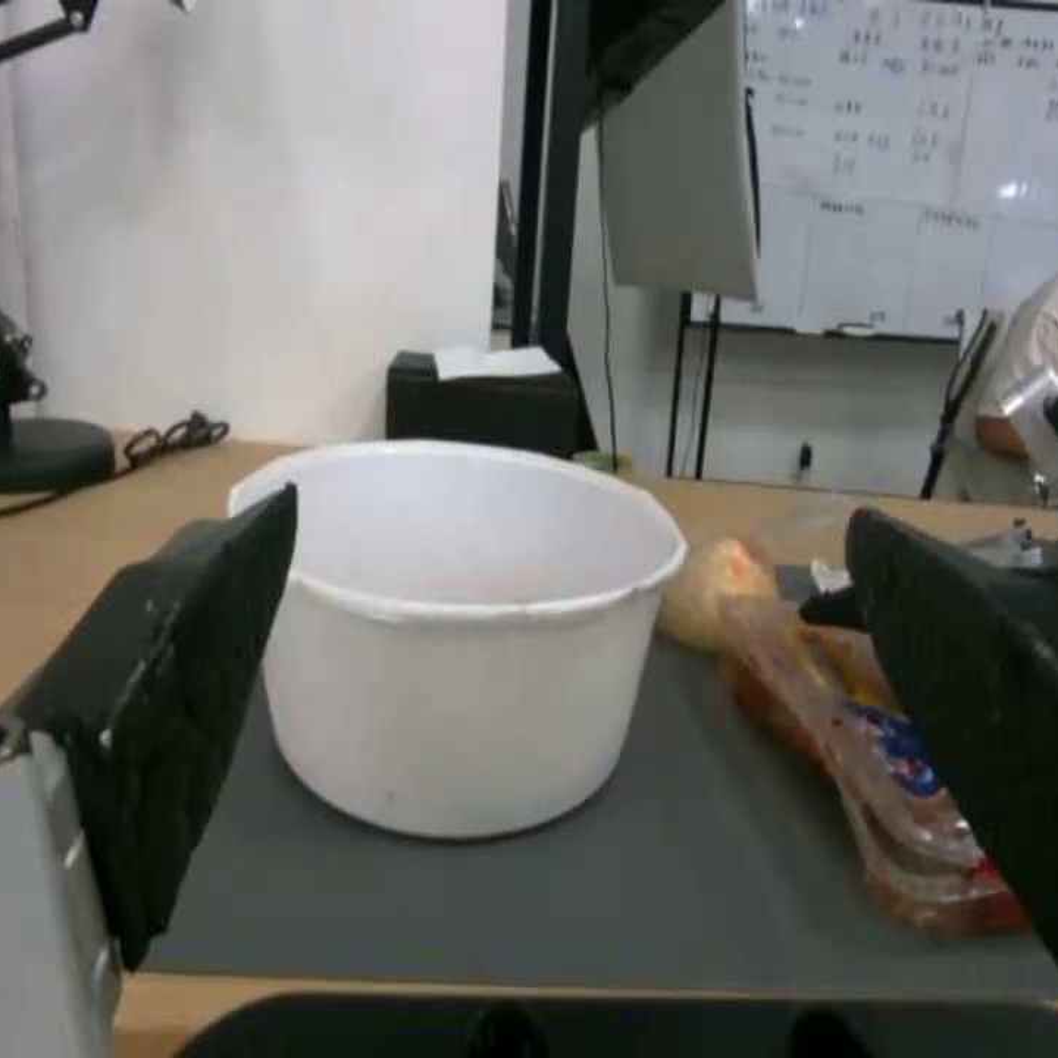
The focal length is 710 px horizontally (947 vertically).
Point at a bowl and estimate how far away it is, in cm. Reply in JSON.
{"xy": [454, 648], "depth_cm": 25.6}
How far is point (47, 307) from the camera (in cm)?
78.8
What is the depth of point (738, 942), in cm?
26.5
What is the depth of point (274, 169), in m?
0.773
